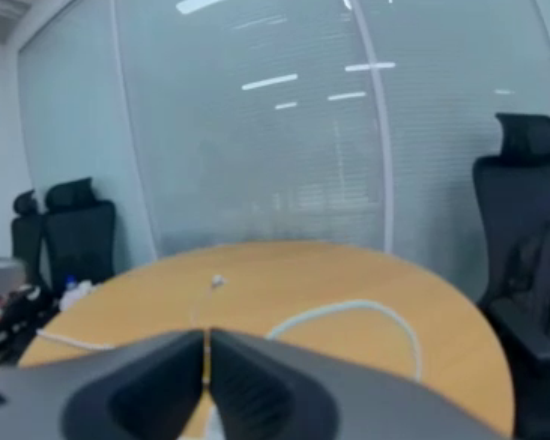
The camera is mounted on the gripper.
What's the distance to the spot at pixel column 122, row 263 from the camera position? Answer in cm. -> 110.1 cm
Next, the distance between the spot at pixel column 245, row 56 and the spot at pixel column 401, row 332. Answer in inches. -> 38.4 in
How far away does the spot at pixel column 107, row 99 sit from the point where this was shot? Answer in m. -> 0.848 m
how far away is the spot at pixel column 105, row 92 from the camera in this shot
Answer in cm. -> 83.7 cm
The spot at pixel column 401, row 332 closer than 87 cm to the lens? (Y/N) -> Y
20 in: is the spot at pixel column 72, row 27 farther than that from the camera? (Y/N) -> Y
